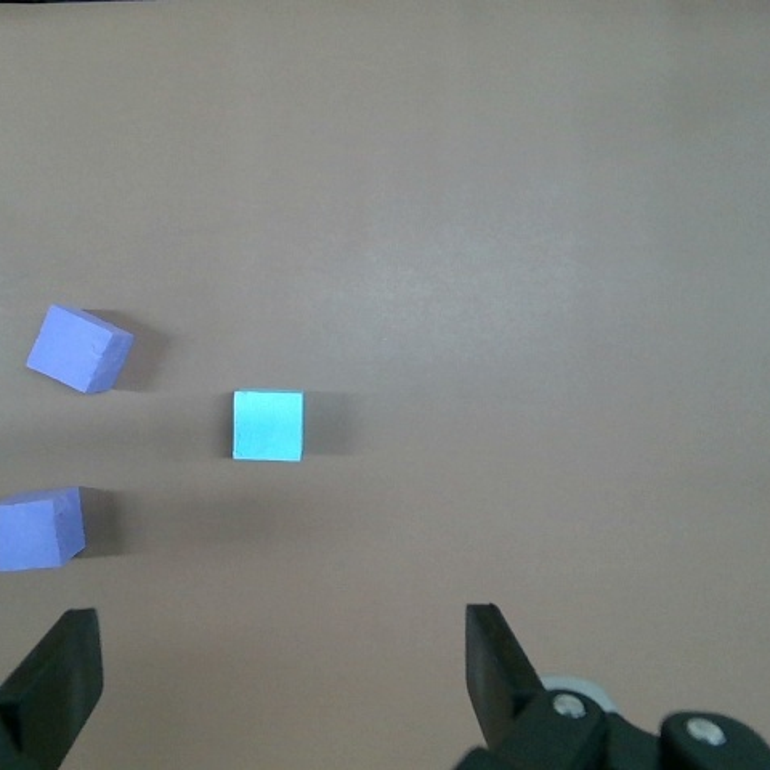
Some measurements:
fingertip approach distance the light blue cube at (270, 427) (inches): 14.6
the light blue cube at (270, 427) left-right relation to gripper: left
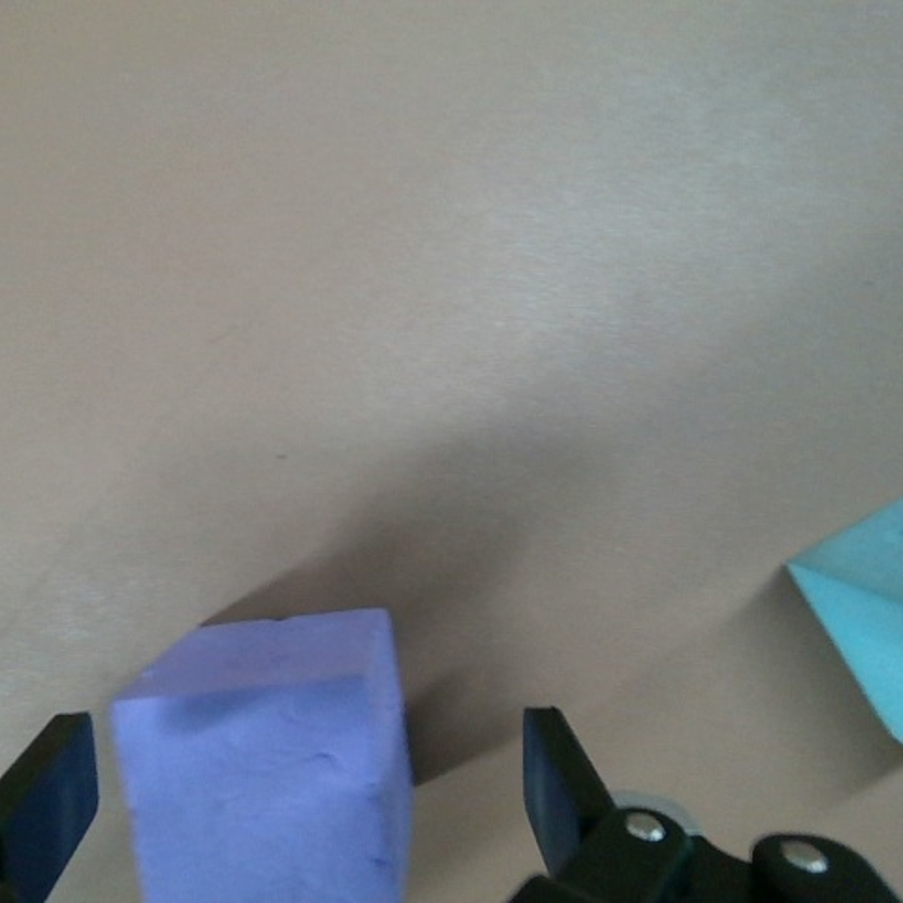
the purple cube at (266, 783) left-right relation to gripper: left
